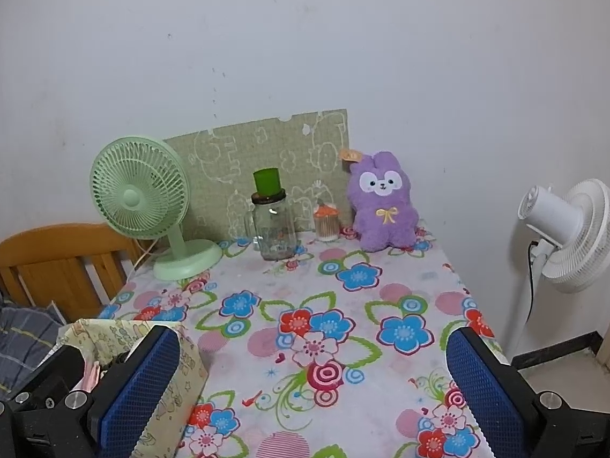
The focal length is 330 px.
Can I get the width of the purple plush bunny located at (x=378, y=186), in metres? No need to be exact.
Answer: about 0.12 metres
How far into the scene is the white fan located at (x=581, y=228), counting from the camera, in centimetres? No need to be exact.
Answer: about 58 centimetres
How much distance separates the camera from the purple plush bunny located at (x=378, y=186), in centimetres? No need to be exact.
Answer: about 68 centimetres
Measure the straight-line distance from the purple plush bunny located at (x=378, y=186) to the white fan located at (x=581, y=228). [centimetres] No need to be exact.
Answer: about 50 centimetres
